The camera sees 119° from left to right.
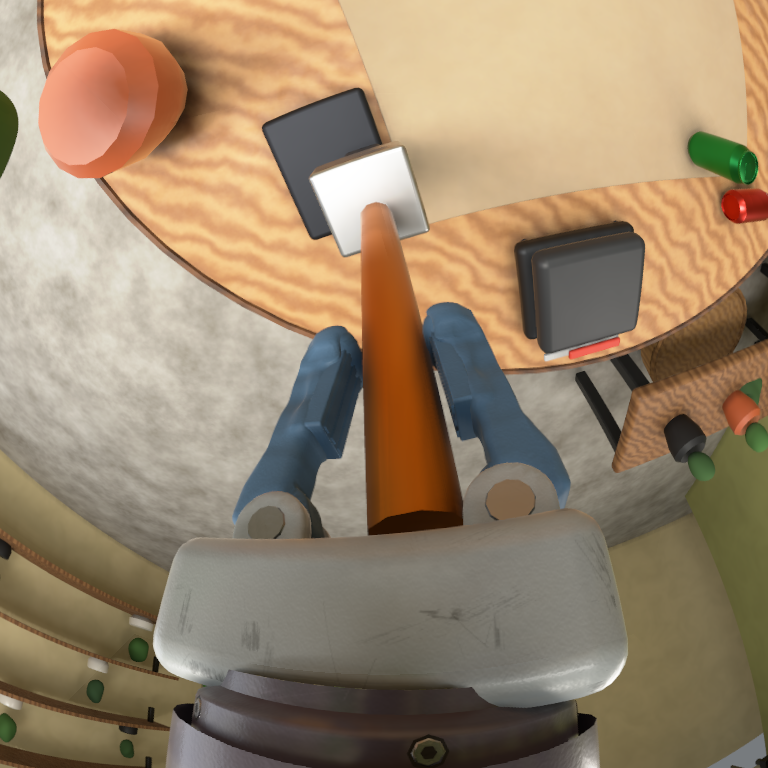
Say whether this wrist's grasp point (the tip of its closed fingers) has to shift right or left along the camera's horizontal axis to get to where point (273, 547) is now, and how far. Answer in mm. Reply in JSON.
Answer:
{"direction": "left", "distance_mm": 21}

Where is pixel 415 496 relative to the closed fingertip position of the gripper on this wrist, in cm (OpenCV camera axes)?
(0.3, 3.5, -5.3)

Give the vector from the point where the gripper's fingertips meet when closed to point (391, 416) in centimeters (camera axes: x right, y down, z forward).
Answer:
(-0.2, 2.1, -3.6)

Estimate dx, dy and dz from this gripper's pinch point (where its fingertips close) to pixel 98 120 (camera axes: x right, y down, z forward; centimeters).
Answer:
(-26.1, -22.4, 7.9)

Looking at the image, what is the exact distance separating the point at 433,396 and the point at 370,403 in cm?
1.6

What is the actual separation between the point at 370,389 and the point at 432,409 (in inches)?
0.73

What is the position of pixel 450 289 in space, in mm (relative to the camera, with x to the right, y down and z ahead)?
(93, -132, 501)

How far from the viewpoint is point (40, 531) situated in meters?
2.156

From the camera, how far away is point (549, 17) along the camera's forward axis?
0.242 meters

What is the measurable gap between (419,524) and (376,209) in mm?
193

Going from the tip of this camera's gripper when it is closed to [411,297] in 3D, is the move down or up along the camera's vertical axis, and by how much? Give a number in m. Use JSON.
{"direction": "up", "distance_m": 0.018}

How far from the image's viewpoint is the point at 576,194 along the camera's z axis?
1.322 ft

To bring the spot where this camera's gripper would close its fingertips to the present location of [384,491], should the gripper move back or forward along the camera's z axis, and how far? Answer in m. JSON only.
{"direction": "back", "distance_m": 0.050}

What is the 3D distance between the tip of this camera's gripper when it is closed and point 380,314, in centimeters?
1.1

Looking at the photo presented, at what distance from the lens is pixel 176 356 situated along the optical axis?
1.512 meters

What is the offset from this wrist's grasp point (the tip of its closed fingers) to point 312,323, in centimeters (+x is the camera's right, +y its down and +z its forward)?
(-10.7, -7.4, 40.4)

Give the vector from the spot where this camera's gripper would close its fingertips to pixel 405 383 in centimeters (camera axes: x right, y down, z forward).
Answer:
(0.2, 1.3, -2.9)

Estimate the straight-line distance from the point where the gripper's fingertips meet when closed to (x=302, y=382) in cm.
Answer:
3.4

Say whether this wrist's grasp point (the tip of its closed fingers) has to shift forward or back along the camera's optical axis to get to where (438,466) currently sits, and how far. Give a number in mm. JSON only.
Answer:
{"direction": "back", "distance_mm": 46}

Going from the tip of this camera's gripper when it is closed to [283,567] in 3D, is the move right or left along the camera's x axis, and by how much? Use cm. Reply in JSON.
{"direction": "left", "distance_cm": 1.8}
